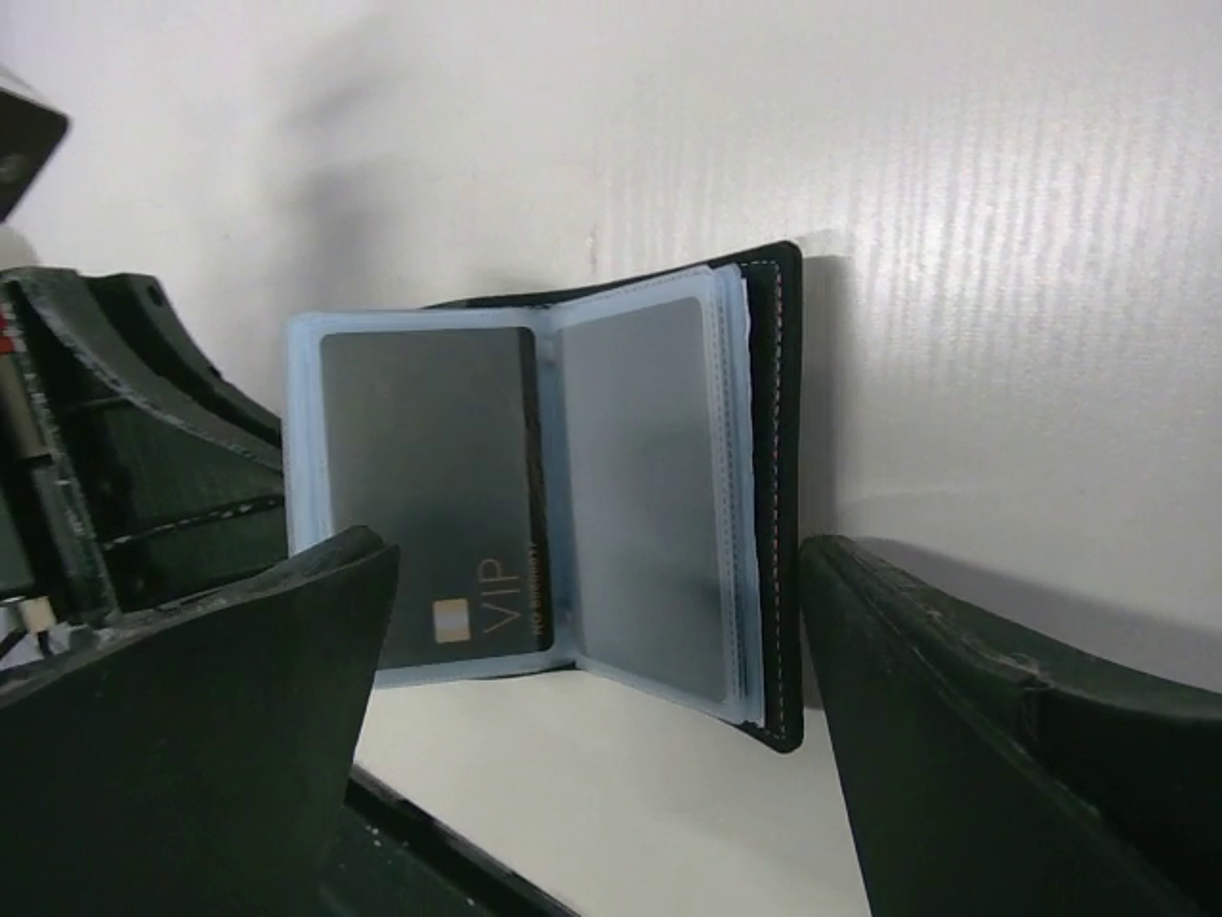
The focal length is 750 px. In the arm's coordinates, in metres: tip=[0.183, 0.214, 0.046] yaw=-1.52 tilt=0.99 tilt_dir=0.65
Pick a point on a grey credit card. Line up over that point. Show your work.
Grey credit card: at (434, 463)
Going straight down, the gripper lands at: (645, 533)
Gap right in the image: about -0.045 m
Gap up in the image: about 0.013 m
Image right, in the arm's axes = (cos(yaw), sin(yaw)) = (cos(-1.52), sin(-1.52)) = (0.051, -0.999)
Image up, in the arm's axes = (-sin(yaw), cos(yaw)) = (0.999, 0.051)
Move = gap right * image right + gap up * image up = -0.045 * (0.051, -0.999) + 0.013 * (0.999, 0.051) = (0.011, 0.046) m
New position = tip + move = (0.183, 0.214) + (0.011, 0.046) = (0.194, 0.260) m
Length of the move = sqrt(0.011^2 + 0.046^2) = 0.047 m
Already lined up (within 0.02 m)? 0.047 >= 0.02, so no
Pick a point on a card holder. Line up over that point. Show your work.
Card holder: at (652, 562)
Going straight down, the gripper lands at: (645, 533)
Gap right in the image: about 0.003 m
Gap up in the image: about -0.006 m
Image right, in the arm's axes = (cos(yaw), sin(yaw)) = (cos(-1.52), sin(-1.52)) = (0.051, -0.999)
Image up, in the arm's axes = (-sin(yaw), cos(yaw)) = (0.999, 0.051)
Move = gap right * image right + gap up * image up = 0.003 * (0.051, -0.999) + (-0.006) * (0.999, 0.051) = (-0.006, -0.003) m
New position = tip + move = (0.183, 0.214) + (-0.006, -0.003) = (0.177, 0.211) m
Length of the move = sqrt((-0.006)^2 + (-0.003)^2) = 0.007 m
Already lined up (within 0.02 m)? 0.007 < 0.02, so yes
